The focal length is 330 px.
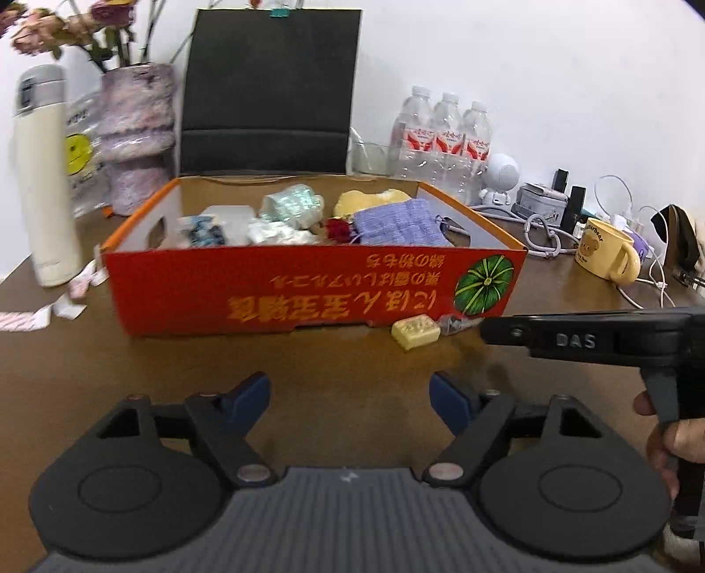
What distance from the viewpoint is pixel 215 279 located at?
19.5 cm

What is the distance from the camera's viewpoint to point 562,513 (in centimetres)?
4.1

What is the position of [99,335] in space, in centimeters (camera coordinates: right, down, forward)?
(-19.9, 3.1, 20.4)

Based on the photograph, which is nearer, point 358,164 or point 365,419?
point 365,419

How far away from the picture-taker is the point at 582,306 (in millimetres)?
334

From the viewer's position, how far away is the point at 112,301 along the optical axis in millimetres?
242

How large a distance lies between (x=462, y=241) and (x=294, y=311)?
0.722ft

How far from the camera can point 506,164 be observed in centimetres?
57.3

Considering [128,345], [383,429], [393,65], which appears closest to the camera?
[383,429]

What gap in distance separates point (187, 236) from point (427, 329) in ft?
0.72

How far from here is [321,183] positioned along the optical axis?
0.40 meters

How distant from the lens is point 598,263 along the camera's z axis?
0.42 meters

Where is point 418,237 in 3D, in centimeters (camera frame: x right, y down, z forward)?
(6.9, -6.0, 32.9)

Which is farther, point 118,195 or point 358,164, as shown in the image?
point 358,164

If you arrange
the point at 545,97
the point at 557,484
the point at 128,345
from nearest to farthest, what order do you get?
the point at 557,484
the point at 128,345
the point at 545,97

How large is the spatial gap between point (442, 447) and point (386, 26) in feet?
2.08

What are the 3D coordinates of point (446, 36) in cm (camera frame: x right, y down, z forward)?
(18.3, -49.7, 46.5)

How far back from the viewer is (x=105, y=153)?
1.187ft

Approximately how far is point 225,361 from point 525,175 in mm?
753

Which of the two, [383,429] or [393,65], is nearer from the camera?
[383,429]

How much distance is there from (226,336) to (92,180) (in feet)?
1.56

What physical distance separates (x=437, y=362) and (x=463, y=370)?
2.0 centimetres

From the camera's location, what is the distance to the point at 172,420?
8.4 cm
